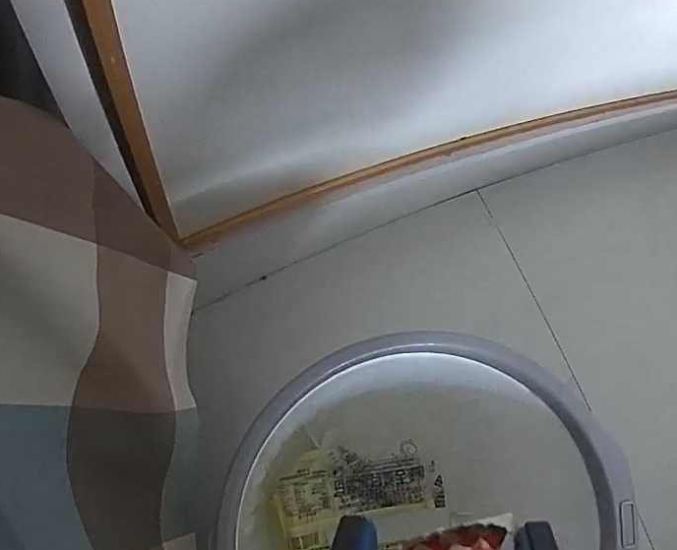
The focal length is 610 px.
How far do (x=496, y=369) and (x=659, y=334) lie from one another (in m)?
0.35

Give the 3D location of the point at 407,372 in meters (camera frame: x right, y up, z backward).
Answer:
(0.037, -0.052, -0.317)

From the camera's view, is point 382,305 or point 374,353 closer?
point 374,353

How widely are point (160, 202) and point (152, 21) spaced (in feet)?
0.44

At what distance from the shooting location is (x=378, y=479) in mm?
447

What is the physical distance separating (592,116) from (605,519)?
0.34m

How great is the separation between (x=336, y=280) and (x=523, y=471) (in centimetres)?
25.1

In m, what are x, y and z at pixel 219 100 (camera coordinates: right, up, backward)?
(-0.055, 0.080, -0.265)

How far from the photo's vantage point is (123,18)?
18.6 centimetres

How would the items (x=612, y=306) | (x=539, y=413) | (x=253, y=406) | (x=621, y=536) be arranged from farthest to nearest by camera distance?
(x=612, y=306), (x=253, y=406), (x=539, y=413), (x=621, y=536)

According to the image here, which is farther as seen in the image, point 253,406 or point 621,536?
point 253,406

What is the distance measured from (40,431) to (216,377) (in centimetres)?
30.5

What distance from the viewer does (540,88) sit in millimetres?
394

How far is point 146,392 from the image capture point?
0.25m

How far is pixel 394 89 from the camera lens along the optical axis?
0.33 metres

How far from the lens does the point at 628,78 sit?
0.42 m

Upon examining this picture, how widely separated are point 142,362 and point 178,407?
3.8 centimetres

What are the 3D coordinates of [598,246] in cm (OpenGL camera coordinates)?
(25.8, 3.5, -57.1)

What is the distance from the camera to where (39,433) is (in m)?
0.19

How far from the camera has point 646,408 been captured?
1.715 feet

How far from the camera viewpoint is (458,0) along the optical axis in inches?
10.30

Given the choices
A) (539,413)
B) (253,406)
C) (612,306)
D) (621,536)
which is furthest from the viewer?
(612,306)

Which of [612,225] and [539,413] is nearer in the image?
[539,413]
